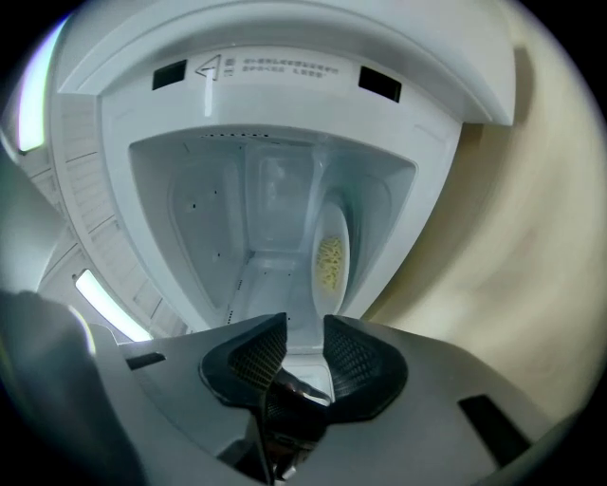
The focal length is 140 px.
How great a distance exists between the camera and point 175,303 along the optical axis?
0.14 meters

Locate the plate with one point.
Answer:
[330, 255]

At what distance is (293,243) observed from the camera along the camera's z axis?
1.385ft
